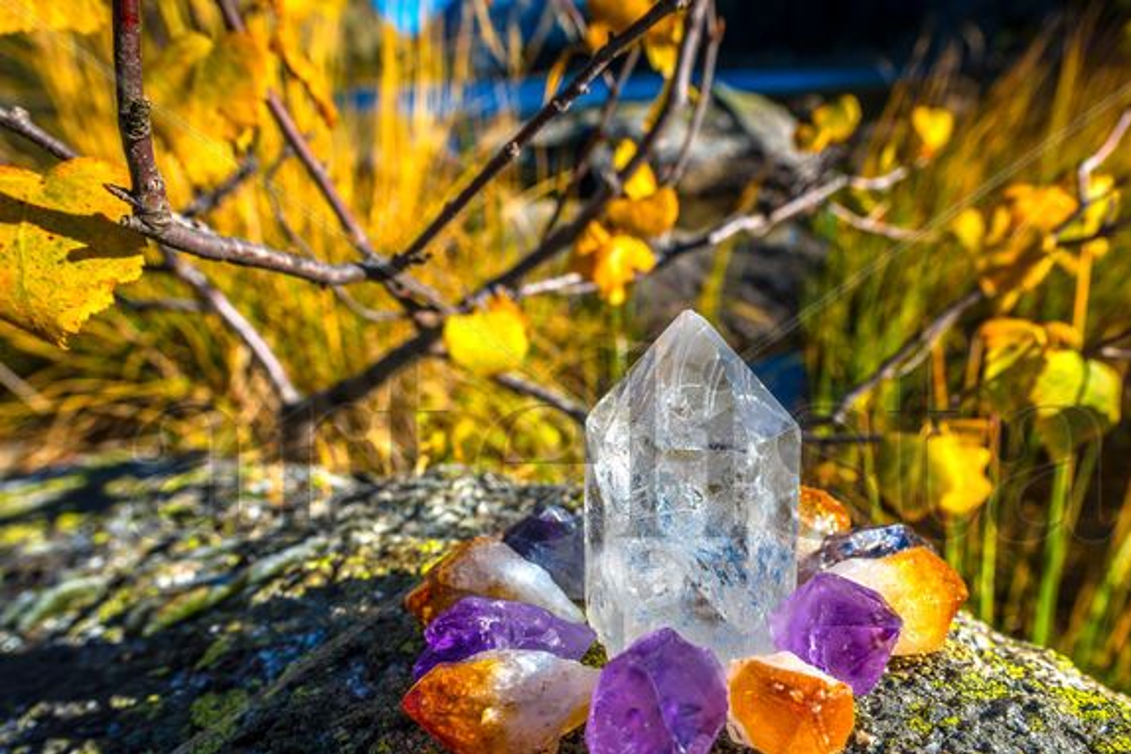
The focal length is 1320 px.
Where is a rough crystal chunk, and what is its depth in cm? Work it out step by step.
Position in the image: (689, 498)
Opposite edges: (685, 636), (693, 316)
Size in the image = sqrt((693 - 685)^2 + (636 - 316)^2) = 320 px
Actual size ≈ 7.1 cm
Depth = focal length * actual size / size in the image = 1320 * 7.1 / 320 = 29.3 cm
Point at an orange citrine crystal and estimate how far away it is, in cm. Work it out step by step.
Position in the image: (502, 707)
Opposite edges: (411, 717), (589, 699)
Size in the image = sqrt((589 - 411)^2 + (717 - 699)^2) = 179 px
Actual size ≈ 3.8 cm
Depth = focal length * actual size / size in the image = 1320 * 3.8 / 179 = 28.0 cm
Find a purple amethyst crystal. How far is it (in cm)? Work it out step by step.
Position in the image: (498, 632)
Opposite edges: (425, 636), (589, 628)
Size in the image = sqrt((589 - 425)^2 + (636 - 628)^2) = 164 px
Actual size ≈ 3.7 cm
Depth = focal length * actual size / size in the image = 1320 * 3.7 / 164 = 29.8 cm
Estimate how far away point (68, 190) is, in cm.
28.5
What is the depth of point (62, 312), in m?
0.286
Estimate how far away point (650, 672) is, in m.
0.266
